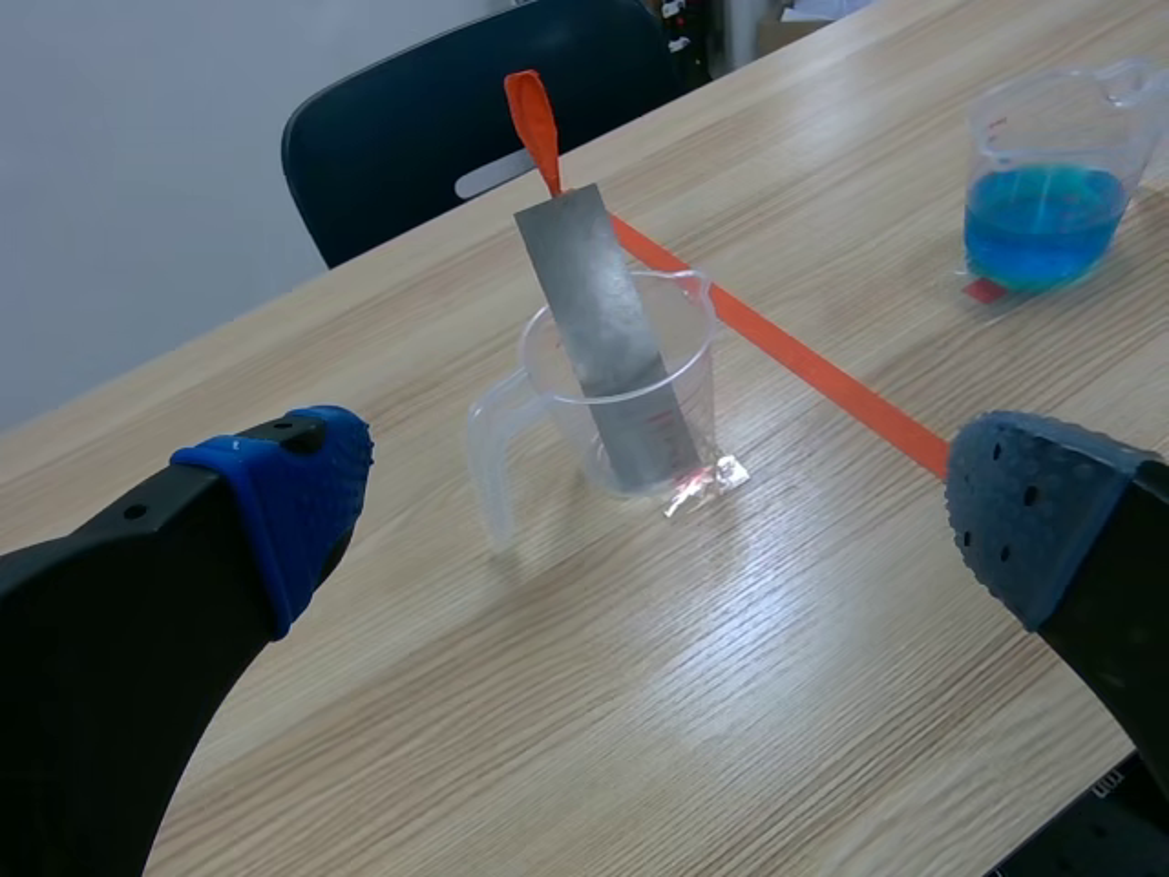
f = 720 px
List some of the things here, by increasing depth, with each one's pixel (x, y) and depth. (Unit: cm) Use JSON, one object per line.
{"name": "clear plastic measuring cup", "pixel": [678, 307], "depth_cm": 35.0}
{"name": "gray metal strip", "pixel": [578, 260], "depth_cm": 35.2}
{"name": "clear plastic measuring cup", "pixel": [1060, 156], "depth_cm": 35.3}
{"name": "black chair", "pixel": [380, 152], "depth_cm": 73.7}

